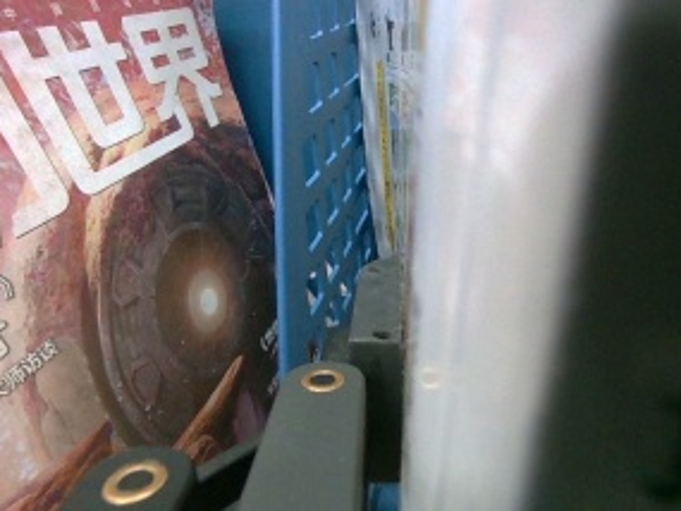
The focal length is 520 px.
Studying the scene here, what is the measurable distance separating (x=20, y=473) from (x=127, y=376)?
0.034 m

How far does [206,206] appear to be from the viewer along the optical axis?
0.612 feet

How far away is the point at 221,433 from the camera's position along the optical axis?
0.591 feet

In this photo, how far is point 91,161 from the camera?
0.474ft

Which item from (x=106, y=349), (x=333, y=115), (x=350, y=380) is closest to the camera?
(x=350, y=380)

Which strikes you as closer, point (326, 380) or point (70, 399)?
point (326, 380)

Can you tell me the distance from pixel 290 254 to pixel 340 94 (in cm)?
6.2

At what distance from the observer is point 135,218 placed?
0.156m

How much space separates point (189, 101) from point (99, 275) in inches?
2.89

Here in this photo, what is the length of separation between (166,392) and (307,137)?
3.36 inches

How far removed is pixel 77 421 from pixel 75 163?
0.208ft

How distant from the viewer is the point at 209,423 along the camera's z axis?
0.576 feet

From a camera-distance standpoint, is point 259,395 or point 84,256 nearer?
point 84,256

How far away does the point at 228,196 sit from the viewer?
0.199 meters

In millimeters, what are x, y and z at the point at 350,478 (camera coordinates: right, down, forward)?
(1, 27, 63)

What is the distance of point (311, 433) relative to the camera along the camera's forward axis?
7.1 centimetres

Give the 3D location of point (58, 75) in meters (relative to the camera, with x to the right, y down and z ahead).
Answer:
(-0.069, -0.045, 0.139)

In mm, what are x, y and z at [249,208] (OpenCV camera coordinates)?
(-35, -18, 212)

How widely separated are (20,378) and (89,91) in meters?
0.075

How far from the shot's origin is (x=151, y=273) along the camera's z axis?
0.160m

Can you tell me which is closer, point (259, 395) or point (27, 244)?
point (27, 244)

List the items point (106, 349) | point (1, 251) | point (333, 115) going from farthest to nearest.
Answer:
point (333, 115), point (106, 349), point (1, 251)

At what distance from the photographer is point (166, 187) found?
0.169 meters
